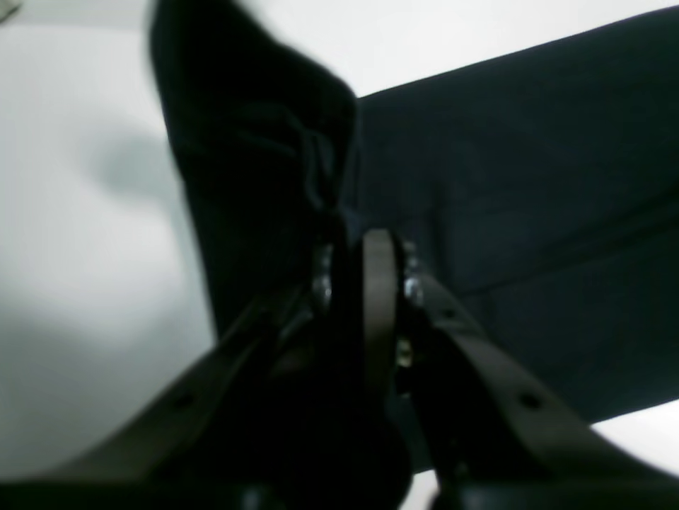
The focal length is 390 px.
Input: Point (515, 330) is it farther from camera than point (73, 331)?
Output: no
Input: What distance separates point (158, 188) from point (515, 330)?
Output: 20.3 cm
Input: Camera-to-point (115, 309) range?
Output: 21.2 cm
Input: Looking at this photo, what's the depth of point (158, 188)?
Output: 22.2 cm
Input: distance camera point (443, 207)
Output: 19.1 cm
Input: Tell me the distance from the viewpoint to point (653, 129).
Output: 18.2 cm
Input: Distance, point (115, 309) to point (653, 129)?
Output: 29.2 cm
